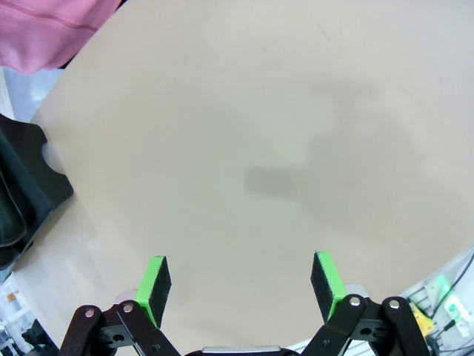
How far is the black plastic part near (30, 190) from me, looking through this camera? 35.0 cm
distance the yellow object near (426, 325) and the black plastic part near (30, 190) 75.0 cm
